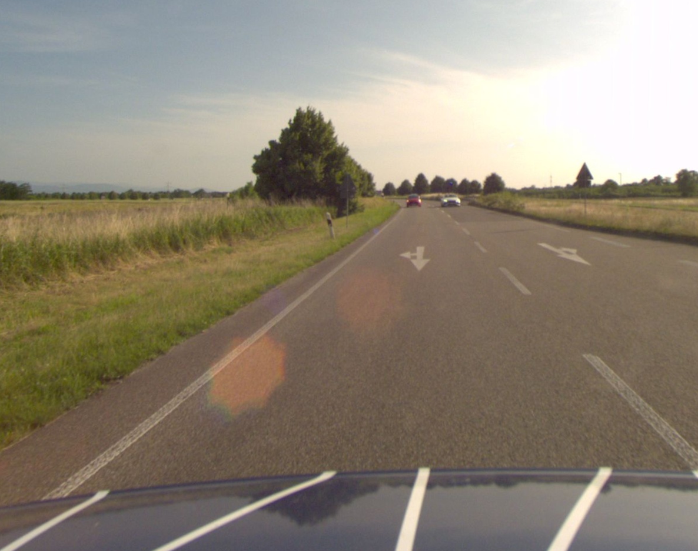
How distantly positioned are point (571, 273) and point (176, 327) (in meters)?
7.26

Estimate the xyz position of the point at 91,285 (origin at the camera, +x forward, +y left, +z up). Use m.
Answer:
(12.30, 5.27, -0.12)

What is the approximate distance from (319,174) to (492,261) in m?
31.0

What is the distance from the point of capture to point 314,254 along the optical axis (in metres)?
14.6

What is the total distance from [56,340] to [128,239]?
855cm

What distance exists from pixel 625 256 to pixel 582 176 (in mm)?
10362

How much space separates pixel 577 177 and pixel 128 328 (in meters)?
19.3

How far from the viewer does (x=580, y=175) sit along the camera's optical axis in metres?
21.3

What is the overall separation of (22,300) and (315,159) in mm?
34583

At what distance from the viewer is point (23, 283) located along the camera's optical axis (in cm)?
1088

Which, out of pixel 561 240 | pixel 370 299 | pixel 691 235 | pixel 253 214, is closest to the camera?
pixel 370 299

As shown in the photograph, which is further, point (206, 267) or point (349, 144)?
point (349, 144)

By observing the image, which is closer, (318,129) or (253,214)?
(253,214)

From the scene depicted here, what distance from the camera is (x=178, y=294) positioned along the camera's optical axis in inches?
364

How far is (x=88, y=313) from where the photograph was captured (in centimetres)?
871

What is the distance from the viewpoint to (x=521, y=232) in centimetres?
1998

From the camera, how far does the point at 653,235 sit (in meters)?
14.8

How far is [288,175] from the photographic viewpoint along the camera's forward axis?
43277mm

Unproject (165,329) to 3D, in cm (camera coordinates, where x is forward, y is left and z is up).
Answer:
(669, 204, -58)

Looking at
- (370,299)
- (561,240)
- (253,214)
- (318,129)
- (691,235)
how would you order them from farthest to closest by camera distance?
(318,129), (253,214), (561,240), (691,235), (370,299)

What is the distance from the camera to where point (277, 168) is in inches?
1705

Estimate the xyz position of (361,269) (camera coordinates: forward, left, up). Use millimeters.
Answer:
(12390, -358, 163)

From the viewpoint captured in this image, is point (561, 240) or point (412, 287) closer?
point (412, 287)
